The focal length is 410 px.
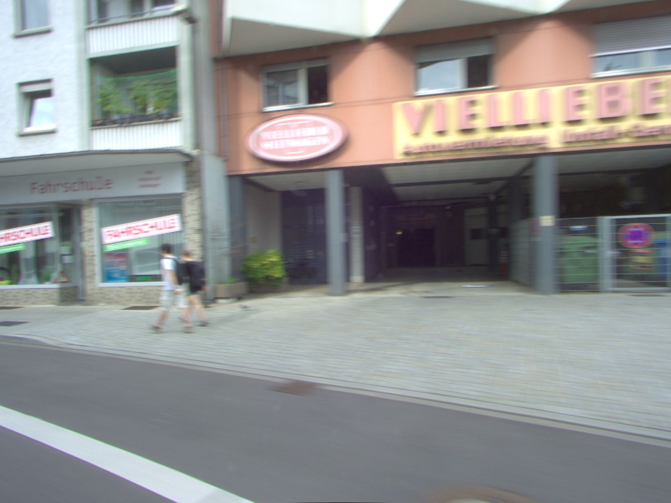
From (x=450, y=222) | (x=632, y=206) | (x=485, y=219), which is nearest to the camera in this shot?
(x=632, y=206)

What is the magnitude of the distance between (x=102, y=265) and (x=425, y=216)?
60.7 feet

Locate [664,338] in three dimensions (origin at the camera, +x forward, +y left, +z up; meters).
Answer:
(6.25, -5.04, -1.28)

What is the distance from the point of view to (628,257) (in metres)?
13.1

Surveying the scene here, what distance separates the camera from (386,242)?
2461 centimetres

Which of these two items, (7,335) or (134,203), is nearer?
(7,335)

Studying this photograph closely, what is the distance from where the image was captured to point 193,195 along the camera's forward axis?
11.2 metres

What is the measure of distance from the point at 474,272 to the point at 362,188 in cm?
697

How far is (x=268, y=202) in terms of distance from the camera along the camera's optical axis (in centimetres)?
1591

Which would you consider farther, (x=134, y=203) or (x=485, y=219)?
(x=485, y=219)

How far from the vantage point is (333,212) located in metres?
11.8

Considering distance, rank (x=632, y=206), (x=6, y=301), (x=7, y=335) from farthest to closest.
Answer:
(x=632, y=206)
(x=6, y=301)
(x=7, y=335)

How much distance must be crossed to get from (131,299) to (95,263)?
1465mm

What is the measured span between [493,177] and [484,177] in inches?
17.0

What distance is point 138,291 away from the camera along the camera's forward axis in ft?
38.1

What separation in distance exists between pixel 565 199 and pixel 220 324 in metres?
17.4

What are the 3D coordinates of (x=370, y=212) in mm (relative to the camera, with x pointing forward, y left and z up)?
(17980, -1554, 1649)

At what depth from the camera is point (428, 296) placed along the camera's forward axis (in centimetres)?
1113

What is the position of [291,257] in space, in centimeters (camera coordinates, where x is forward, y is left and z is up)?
(1612, 170, -24)

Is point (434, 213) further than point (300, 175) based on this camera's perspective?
Yes

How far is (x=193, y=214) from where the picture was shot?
11.2 m

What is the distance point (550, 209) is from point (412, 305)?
4426 millimetres

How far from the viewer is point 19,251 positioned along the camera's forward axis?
44.5ft
